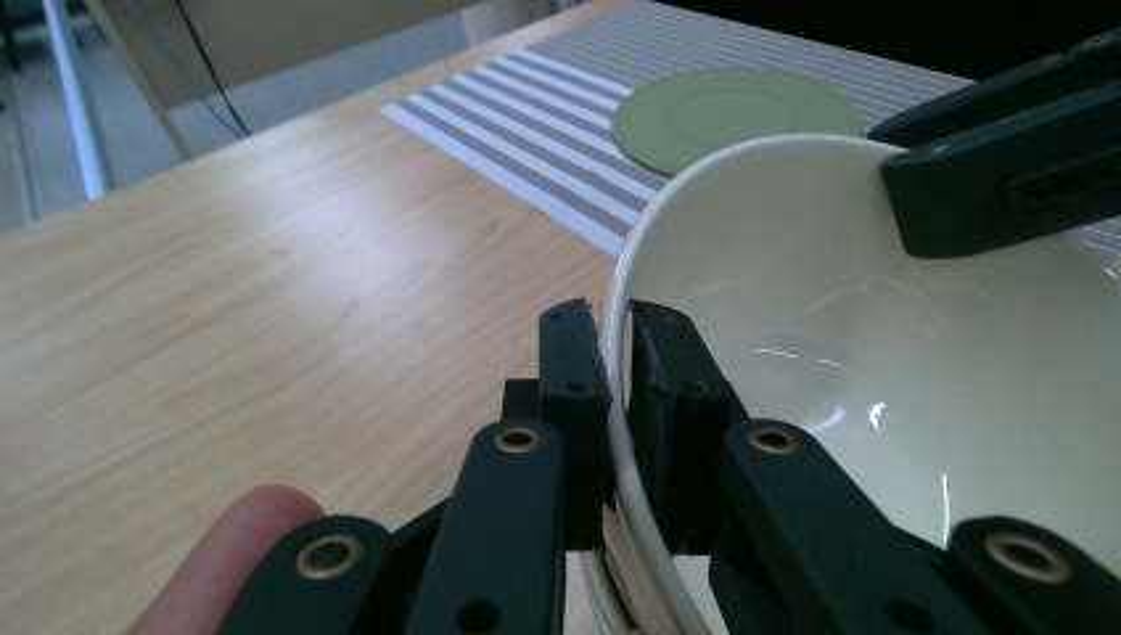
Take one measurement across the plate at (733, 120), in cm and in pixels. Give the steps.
Physical size ≈ 16.1 cm
Opposite edges: (613, 137), (833, 90)
Size in pixels = √((833 - 613)² + (137 - 90)²) = 225 px
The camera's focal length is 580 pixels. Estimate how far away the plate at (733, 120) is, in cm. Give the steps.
Depth = focal length · physical size / size in pixels = 580 · 16.1 / 225 = 41.5 cm
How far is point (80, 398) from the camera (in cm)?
27.2
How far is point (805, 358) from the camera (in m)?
0.155
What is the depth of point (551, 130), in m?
0.409
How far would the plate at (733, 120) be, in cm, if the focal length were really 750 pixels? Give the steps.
Depth = focal length · physical size / size in pixels = 750 · 16.1 / 225 = 53.7 cm
